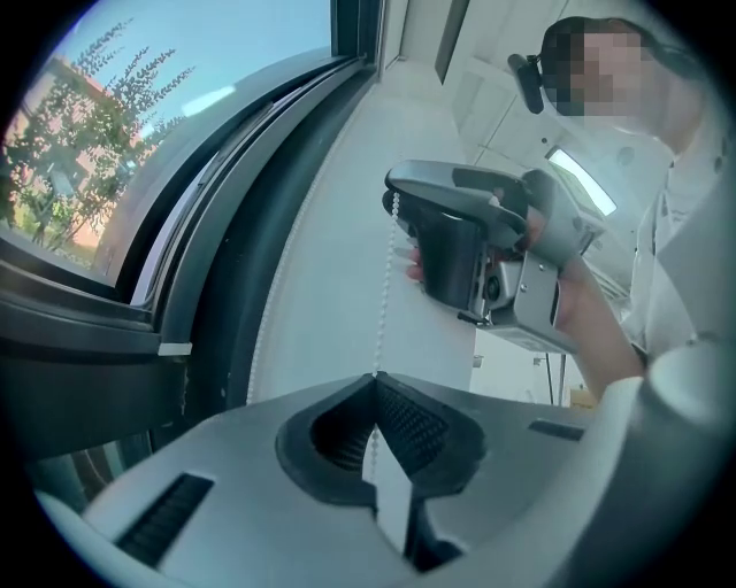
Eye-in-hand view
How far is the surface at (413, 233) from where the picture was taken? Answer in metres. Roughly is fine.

The surface at (413, 233) is at a depth of 0.15m.

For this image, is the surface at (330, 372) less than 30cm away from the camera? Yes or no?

Yes.

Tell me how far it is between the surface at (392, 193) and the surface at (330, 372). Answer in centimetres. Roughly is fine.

Measured point to point, the surface at (392, 193) and the surface at (330, 372) are 16cm apart.

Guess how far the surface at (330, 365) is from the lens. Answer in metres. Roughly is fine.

Relative to the camera, the surface at (330, 365) sits at a depth of 0.15m.

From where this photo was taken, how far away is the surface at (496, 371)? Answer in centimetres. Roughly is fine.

The z-distance from the camera to the surface at (496, 371) is 159cm.

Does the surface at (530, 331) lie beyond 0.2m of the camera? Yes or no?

No.

